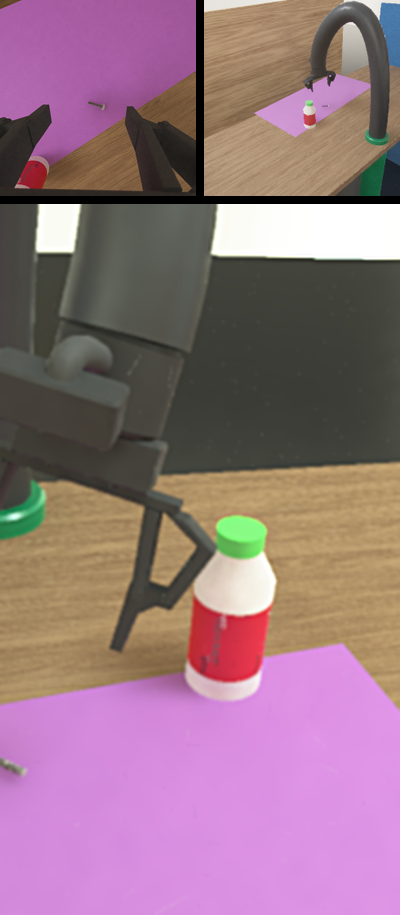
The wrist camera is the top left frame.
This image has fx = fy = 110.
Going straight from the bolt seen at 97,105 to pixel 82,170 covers 5 inches.
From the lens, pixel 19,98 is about 8 inches away.
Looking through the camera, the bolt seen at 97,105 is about 9 inches away.
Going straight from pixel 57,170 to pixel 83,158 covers 2 inches.
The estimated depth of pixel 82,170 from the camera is 9 inches.
